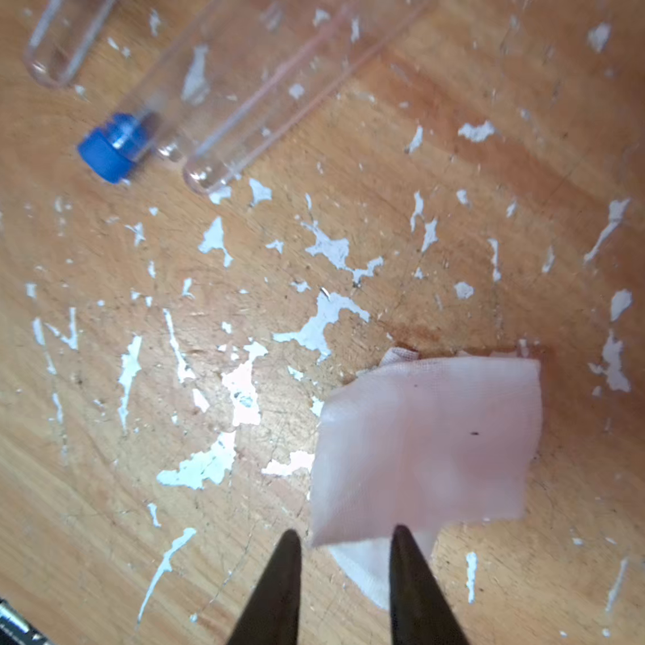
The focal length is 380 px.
Must the end effector translate rightward to align with the test tube at (258, 58)? Return JSON.
Answer: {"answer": false}
How far is the test tube at (258, 58) in front of your fingers, counting only the direction they point, in centimeters? Return JSON.
Answer: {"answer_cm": 10.1}
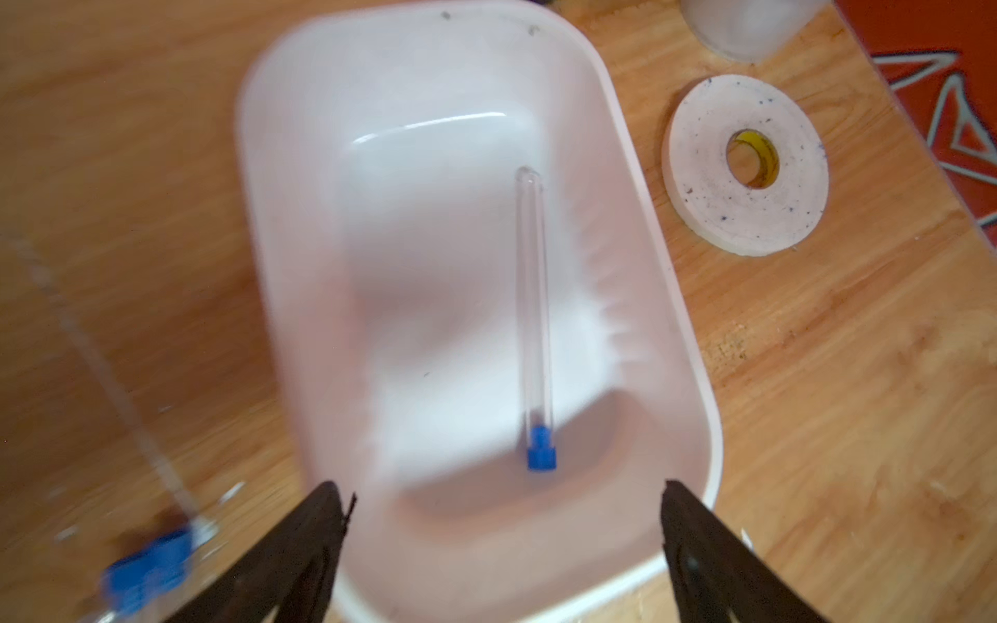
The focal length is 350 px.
Must the end effector translate rightward to align with the blue cap at (541, 455)? Return JSON.
Answer: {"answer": true}
How far is the blue cap at (541, 455) in front of your fingers, counting only the direction they point, in centimeters? Return JSON.
Answer: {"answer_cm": 7.2}
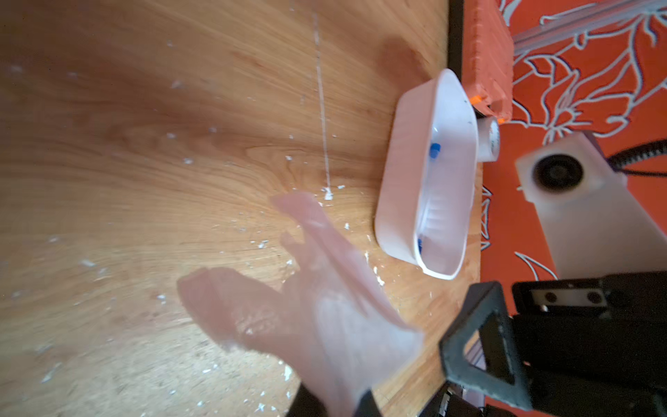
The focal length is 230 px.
Must the end effector translate rightward to align with the white tray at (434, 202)? Return JSON.
Answer: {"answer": true}
How far is the white tray in front of your fingers, counting only the direction they point, in centimeters? Return JSON.
Answer: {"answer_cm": 28.9}
